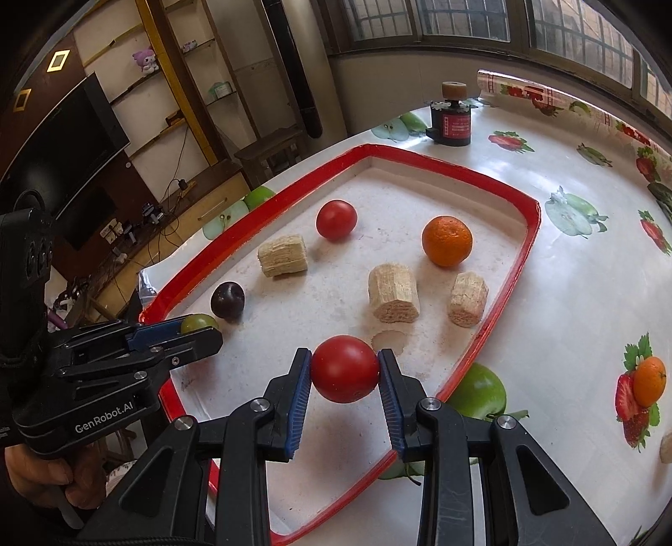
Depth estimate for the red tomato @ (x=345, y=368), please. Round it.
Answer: 11 centimetres
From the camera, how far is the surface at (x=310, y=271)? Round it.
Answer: 20 centimetres
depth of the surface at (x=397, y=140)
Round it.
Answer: 32 centimetres
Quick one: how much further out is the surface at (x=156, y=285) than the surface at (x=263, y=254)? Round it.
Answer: 4 centimetres
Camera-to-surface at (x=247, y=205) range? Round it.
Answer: 27 centimetres
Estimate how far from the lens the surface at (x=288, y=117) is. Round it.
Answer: 174 centimetres
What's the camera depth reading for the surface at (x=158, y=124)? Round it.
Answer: 119 centimetres
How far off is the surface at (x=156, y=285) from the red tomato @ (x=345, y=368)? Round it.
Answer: 24 centimetres
